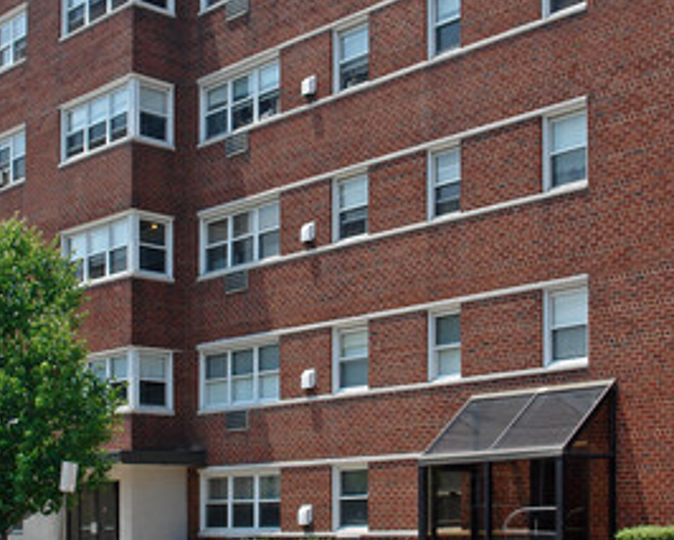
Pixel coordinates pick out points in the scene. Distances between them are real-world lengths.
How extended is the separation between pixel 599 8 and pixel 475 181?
147 inches

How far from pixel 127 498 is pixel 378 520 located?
6.13m

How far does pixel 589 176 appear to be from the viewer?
23744 millimetres

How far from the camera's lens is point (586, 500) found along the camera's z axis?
2305cm

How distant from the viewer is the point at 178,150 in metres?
32.5

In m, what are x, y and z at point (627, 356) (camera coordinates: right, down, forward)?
(4.37, 1.29, 22.90)

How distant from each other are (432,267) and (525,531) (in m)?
5.37

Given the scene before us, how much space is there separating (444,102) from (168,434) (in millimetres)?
9898

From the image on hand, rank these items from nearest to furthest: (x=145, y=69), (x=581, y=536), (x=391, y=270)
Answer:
(x=581, y=536), (x=391, y=270), (x=145, y=69)

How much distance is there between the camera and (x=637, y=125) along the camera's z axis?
23066mm

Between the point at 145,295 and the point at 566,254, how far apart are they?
10.8 metres

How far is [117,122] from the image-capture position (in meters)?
32.5

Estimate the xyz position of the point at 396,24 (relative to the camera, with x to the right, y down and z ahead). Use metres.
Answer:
(1.09, -4.51, 27.59)

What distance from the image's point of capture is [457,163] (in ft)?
86.2

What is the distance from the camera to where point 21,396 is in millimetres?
25319

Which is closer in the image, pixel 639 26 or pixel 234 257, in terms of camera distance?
pixel 639 26

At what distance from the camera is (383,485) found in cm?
2702

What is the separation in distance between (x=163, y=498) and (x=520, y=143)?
1142 centimetres

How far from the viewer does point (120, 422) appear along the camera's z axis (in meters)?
31.0

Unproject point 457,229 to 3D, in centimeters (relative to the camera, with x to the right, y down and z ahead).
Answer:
(206, -70, 2597)

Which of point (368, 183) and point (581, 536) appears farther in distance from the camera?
point (368, 183)

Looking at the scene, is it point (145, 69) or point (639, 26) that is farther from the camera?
point (145, 69)

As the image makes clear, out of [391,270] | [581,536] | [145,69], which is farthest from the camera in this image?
[145,69]
